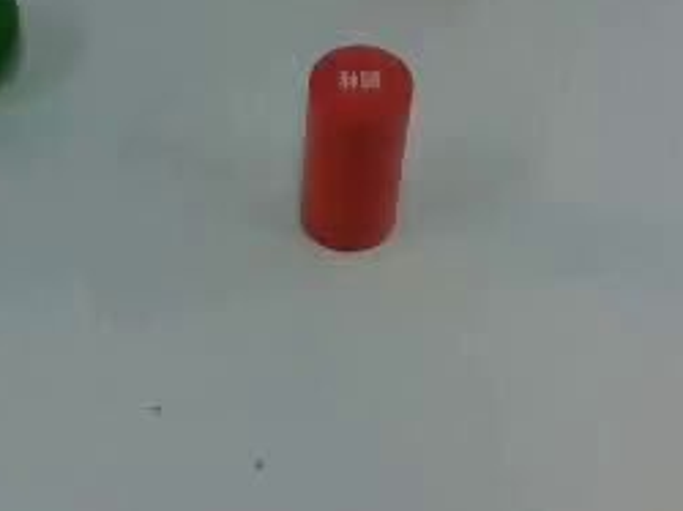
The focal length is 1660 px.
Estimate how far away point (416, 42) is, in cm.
54.6
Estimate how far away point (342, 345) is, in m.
0.469
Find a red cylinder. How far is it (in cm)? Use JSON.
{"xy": [356, 148], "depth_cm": 45.3}
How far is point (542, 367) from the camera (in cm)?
46.0
